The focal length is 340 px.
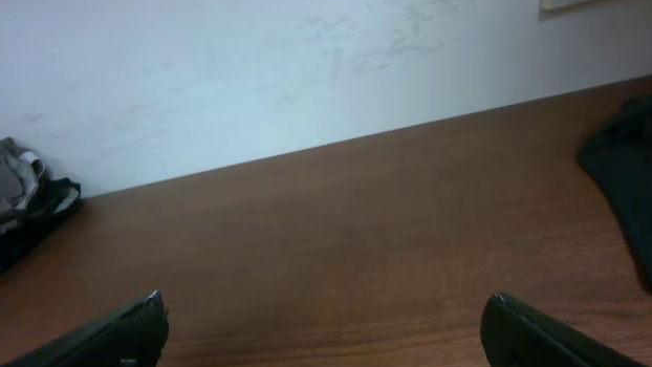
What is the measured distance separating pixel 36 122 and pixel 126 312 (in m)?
0.734

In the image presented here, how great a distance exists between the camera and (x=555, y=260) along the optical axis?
0.301 meters

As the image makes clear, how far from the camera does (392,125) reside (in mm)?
624

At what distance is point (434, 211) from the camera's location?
40.1 centimetres

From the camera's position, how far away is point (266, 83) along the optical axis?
58.3 centimetres

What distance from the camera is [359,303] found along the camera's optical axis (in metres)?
0.311

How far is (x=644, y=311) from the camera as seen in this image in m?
0.246

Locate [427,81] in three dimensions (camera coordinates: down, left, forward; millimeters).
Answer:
(-176, -174, 586)

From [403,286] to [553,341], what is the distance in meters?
0.259

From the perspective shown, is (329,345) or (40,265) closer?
(329,345)

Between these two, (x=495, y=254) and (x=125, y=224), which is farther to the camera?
(x=125, y=224)

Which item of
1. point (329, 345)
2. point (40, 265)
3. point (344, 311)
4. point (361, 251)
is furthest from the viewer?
point (40, 265)

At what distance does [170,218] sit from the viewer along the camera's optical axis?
0.534 m

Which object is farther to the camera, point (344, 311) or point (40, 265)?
point (40, 265)

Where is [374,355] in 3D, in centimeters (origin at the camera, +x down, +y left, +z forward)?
(13.4, -3.8, 26.4)

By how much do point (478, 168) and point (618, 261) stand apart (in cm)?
19.6

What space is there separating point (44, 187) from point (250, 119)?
0.391m

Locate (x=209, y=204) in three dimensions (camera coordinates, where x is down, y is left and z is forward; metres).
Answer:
(0.034, 0.186, 0.542)

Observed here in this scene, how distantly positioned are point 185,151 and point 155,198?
10.2 centimetres

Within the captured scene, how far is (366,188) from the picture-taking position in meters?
0.479

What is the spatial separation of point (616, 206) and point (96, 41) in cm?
73.9

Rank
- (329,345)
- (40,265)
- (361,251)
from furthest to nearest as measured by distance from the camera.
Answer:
(40,265), (361,251), (329,345)

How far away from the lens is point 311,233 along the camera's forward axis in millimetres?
418
